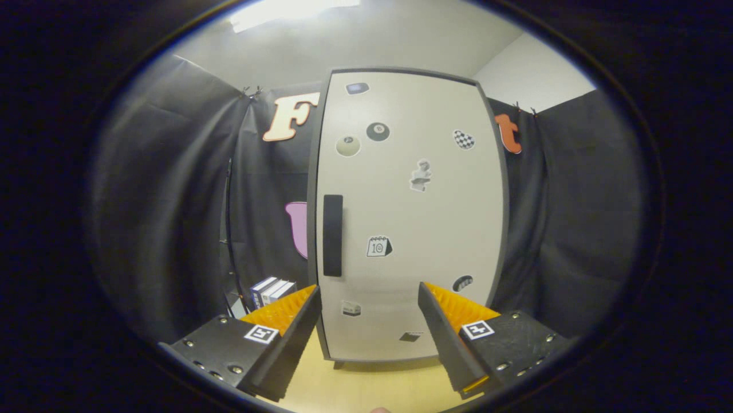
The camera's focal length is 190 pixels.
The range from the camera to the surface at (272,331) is 67 mm.
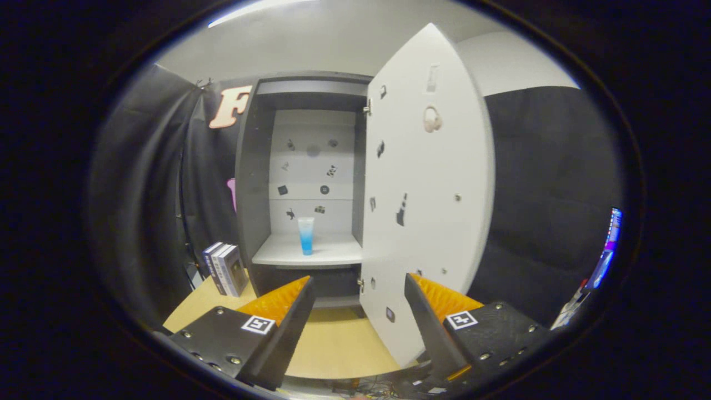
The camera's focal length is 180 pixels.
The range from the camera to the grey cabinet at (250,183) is 457 mm.
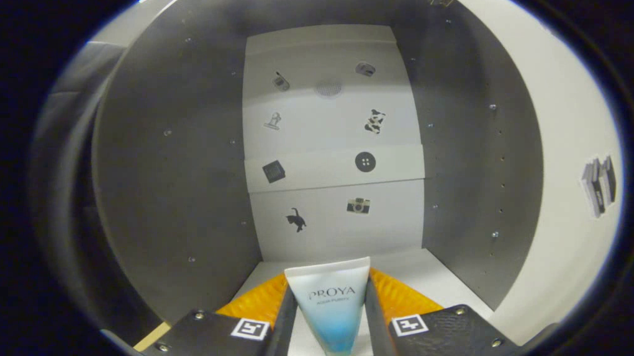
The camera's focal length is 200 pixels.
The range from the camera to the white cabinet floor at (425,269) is 265 mm.
